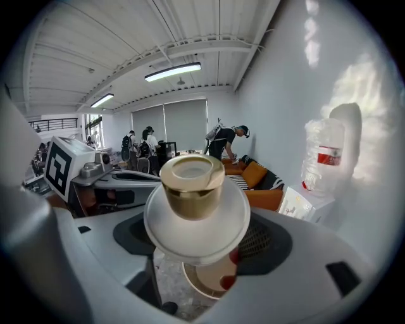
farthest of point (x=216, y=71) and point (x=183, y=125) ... Point (x=183, y=125)
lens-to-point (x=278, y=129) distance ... 108 centimetres
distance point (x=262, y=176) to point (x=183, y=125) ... 317 centimetres
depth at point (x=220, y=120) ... 302 centimetres
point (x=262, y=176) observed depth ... 134 centimetres
